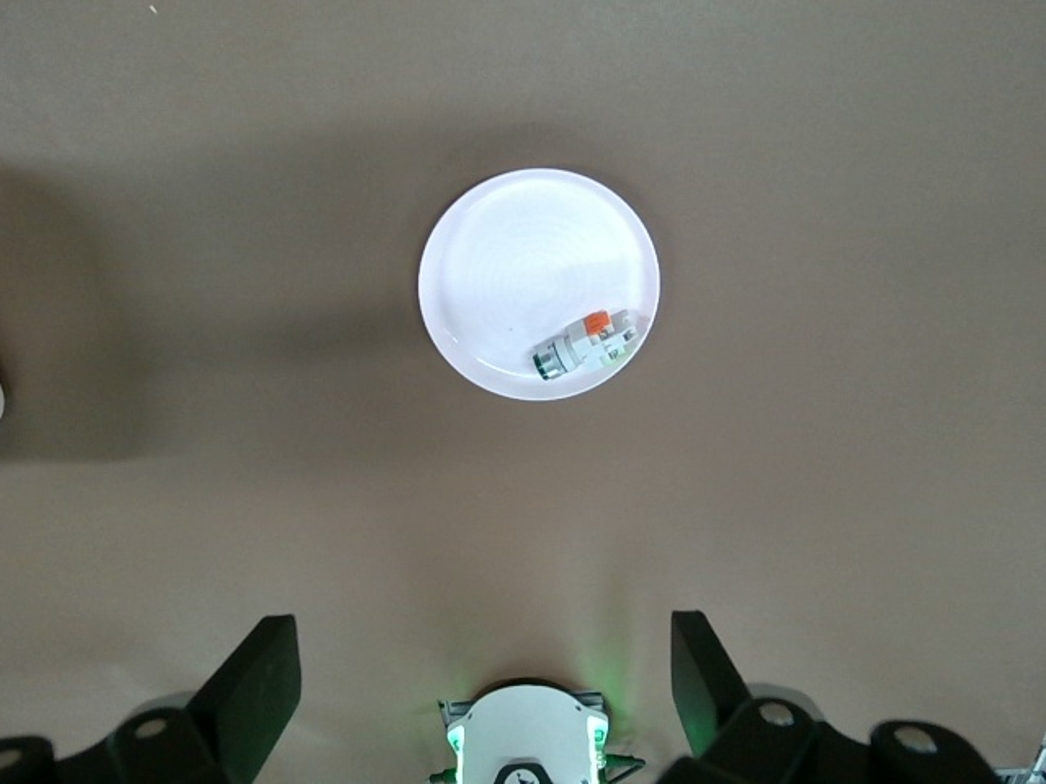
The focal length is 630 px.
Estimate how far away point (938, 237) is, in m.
0.492
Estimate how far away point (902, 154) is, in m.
0.464
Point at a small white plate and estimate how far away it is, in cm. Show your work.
Location: (540, 249)
Endpoints: (419, 284), (659, 284)
Size in the image = 659 - 419 = 240 px
Actual size ≈ 18.8 cm
Depth = focal length × actual size / size in the image = 630 × 18.8 / 240 = 49.4 cm
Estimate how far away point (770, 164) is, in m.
0.465
